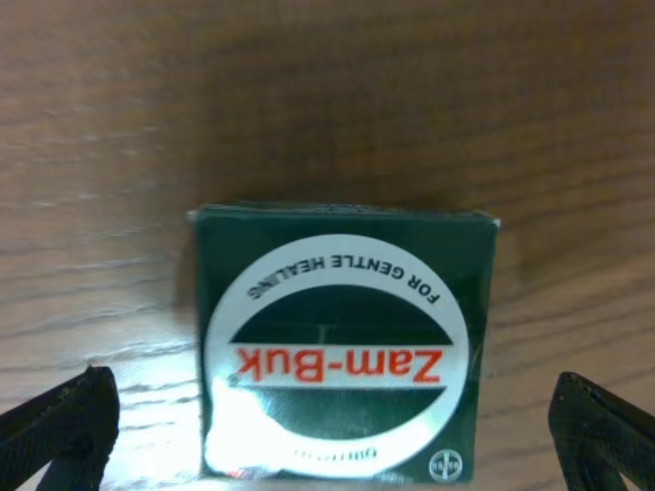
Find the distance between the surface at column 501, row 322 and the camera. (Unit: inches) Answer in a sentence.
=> The surface at column 501, row 322 sits 4.8 in from the camera.
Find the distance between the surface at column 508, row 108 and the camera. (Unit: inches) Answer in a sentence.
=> The surface at column 508, row 108 sits 4.4 in from the camera.
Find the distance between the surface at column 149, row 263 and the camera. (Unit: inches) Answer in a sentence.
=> The surface at column 149, row 263 sits 4.6 in from the camera.
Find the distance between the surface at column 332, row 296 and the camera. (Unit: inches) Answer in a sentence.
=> The surface at column 332, row 296 sits 3.5 in from the camera.
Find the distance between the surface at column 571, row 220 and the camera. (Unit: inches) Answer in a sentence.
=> The surface at column 571, row 220 sits 4.6 in from the camera.
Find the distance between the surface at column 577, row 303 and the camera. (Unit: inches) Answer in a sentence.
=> The surface at column 577, row 303 sits 4.7 in from the camera.
